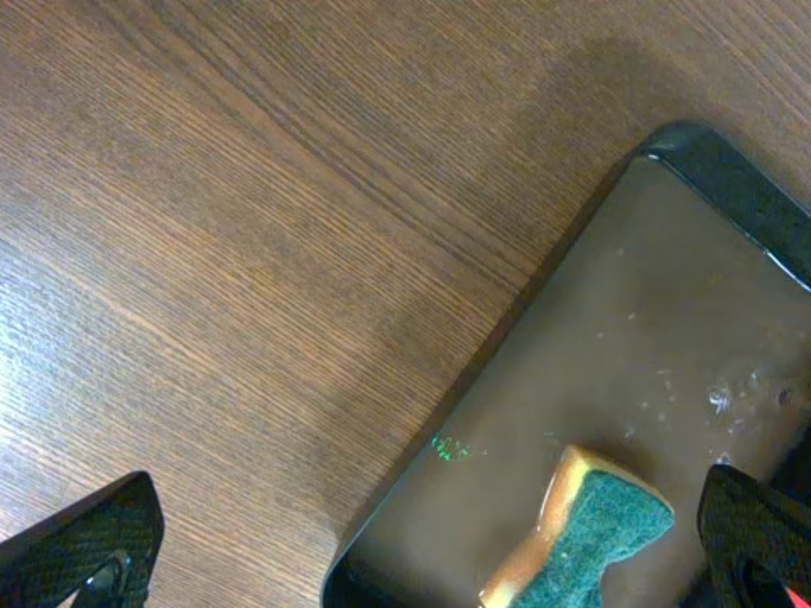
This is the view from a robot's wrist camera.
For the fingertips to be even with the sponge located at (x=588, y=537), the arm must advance 110 mm.
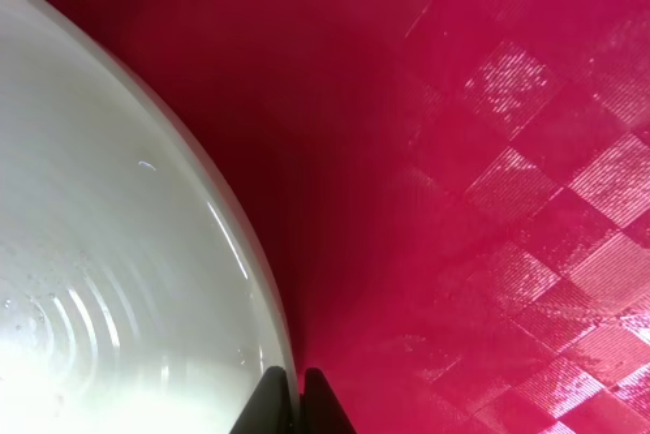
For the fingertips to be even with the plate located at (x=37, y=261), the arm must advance 23 mm.
